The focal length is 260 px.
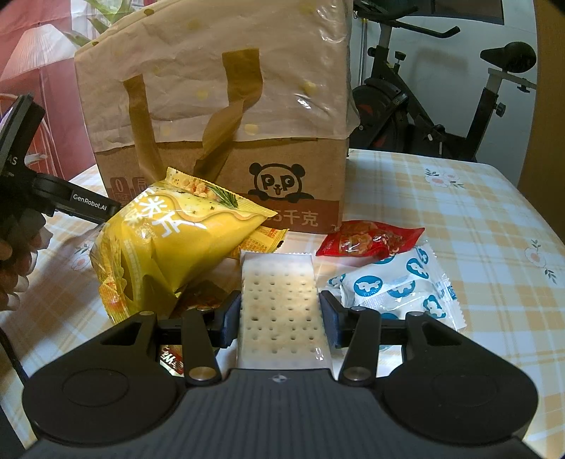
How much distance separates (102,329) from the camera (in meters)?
0.160

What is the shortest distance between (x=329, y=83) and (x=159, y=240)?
15.4cm

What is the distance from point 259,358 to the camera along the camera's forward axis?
104 mm

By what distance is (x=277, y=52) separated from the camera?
152 millimetres

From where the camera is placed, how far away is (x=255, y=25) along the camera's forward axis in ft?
0.466

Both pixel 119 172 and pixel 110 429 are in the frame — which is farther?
pixel 119 172

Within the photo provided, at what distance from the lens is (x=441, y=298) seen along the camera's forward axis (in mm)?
131

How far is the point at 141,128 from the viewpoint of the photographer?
8.56 inches

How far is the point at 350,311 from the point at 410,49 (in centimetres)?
157.9

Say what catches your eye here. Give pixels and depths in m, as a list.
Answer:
- box [247,165]: 0.216 m
- yellow bag [184,240]: 0.159 m
- red snack packet [367,240]: 0.205 m
- checked tablecloth [459,219]: 0.239 m
- small orange packet [268,236]: 0.225 m
- exercise bike [412,106]: 0.989 m

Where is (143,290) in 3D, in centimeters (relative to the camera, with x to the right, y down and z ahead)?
(-8.8, 3.6, 15.1)

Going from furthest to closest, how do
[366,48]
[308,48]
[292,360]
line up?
[366,48]
[308,48]
[292,360]

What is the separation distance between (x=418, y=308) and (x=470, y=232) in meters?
0.161

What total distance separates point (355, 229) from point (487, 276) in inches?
5.09

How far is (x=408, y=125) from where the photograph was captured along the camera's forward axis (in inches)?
42.90

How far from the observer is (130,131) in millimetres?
225

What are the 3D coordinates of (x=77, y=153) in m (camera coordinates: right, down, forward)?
(-0.542, -0.215, 0.524)

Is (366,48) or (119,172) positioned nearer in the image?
(119,172)
